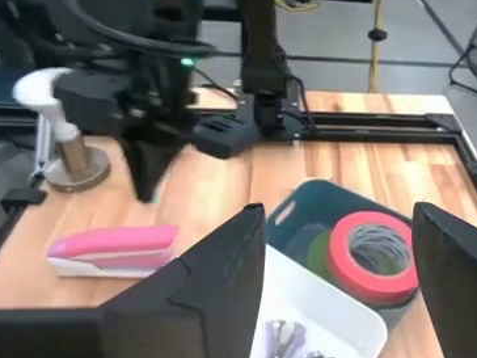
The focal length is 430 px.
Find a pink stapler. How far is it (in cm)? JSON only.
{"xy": [118, 252], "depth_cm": 51.7}
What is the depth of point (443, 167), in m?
0.78
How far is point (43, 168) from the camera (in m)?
0.69
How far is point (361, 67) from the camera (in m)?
2.93
